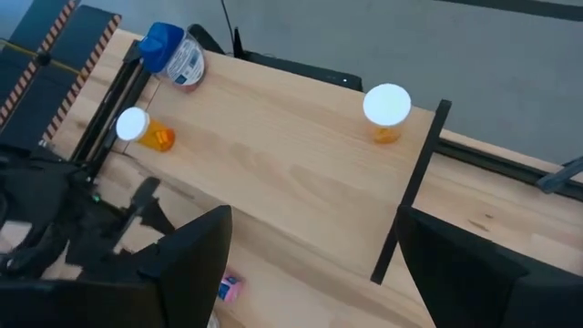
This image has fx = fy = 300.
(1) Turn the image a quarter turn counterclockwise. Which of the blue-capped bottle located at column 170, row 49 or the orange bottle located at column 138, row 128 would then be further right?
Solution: The orange bottle.
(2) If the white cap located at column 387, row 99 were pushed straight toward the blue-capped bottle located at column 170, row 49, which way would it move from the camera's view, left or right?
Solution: Left.
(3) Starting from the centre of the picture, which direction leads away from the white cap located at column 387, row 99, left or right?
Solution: Left.
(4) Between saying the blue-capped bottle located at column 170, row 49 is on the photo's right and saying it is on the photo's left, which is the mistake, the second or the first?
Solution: The first.
